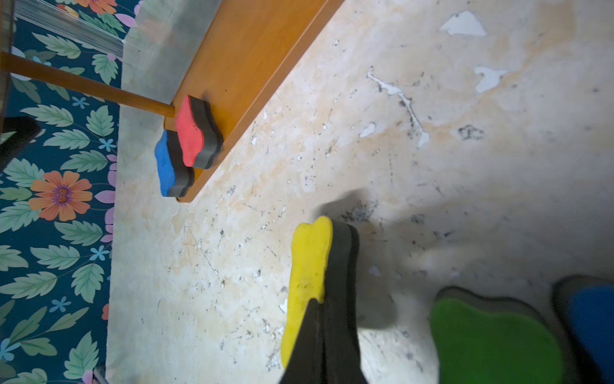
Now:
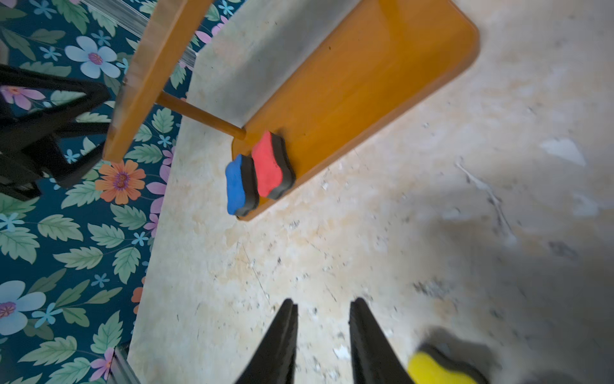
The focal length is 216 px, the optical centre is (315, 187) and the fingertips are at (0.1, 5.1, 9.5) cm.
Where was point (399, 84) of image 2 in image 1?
[305, 4]
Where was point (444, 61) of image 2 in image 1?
out of view
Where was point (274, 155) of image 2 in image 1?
[193, 118]
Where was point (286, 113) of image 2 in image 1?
[207, 74]
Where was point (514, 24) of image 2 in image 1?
out of view
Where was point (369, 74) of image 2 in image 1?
[277, 3]
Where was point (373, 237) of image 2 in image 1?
[301, 179]
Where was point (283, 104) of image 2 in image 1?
[204, 65]
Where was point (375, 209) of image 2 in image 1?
[300, 149]
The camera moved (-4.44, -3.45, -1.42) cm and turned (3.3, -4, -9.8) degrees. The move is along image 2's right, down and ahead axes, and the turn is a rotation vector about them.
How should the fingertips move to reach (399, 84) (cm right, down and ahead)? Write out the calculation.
Match in image 1: (305, 4)
Lens distortion: small
Corrected for the turn = (305, 4) rotated by (-3.3, 4, 9.8) degrees = (349, 26)
Disparity in y = 26 - 84 = -58 px
Pixels from centre = 26 - 187 = -161 px
Depth = (focal length * move down - pixels from centre * move ahead) / disparity = (216 * (-3.45) - (-161) * (-1.42)) / (-58) = (-745.2 - 228.62) / (-58) = -973.82 / (-58) = 16.8 cm
Right of the camera: about 6.5 cm
Down from the camera: about -7.4 cm
From the fingertips = (right, down, depth) - fingertips = (6.5, -7.4, 16.8) - (0.1, 5.1, 9.5) = (6.4, -12.5, 7.3) cm
Would the fingertips close on that exact spot? no
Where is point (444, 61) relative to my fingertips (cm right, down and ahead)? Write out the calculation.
Match in image 1: out of view, so can't triangulate
Depth: about 15.7 cm
Right of the camera: about 9.3 cm
Down from the camera: about -8.5 cm
From the fingertips = (right, down, depth) - fingertips = (9.3, -8.5, 15.7) - (0.1, 5.1, 9.5) = (9.2, -13.6, 6.2) cm
Would the fingertips close on that exact spot? no
